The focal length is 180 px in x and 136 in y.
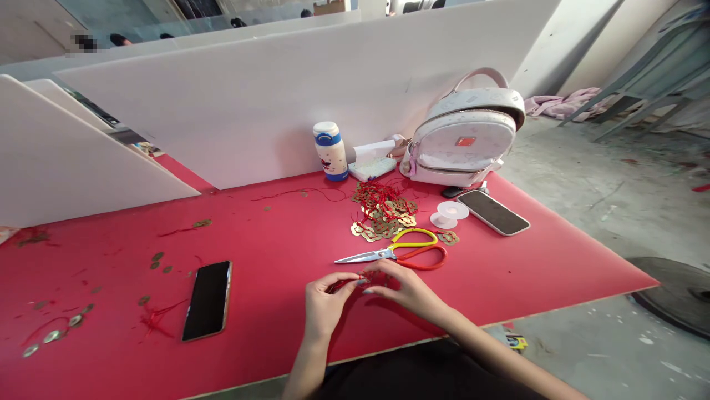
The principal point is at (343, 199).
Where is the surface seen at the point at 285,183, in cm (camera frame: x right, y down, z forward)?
(-19.6, -7.2, 59.5)

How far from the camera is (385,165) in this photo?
0.535m

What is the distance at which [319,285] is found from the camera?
10.88 inches

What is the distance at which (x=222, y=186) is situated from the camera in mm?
596

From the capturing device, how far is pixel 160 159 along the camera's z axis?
82.8cm

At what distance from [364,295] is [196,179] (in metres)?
0.757

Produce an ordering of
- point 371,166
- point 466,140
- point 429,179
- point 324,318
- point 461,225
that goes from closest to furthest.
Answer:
point 324,318, point 466,140, point 461,225, point 429,179, point 371,166

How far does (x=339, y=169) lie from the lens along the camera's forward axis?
0.511 metres

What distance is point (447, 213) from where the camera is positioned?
37.9 centimetres

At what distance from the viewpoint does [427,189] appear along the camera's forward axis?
50.3 cm

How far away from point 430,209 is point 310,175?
15.51 inches

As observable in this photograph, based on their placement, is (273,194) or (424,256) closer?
(424,256)

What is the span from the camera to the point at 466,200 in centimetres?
249.9

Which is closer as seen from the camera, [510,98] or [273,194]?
[510,98]

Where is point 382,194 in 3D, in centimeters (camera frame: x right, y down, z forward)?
(10.5, -1.6, 46.9)

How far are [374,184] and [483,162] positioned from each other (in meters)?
0.263

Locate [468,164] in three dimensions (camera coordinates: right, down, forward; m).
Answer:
(0.286, -0.107, 0.403)

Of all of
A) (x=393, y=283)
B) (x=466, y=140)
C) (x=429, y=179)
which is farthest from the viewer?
(x=429, y=179)

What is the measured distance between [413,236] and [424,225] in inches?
1.95

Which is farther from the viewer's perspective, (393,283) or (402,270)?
(393,283)

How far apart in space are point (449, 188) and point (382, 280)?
371 mm

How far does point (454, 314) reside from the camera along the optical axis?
0.262 m

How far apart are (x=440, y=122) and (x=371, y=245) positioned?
0.372 m
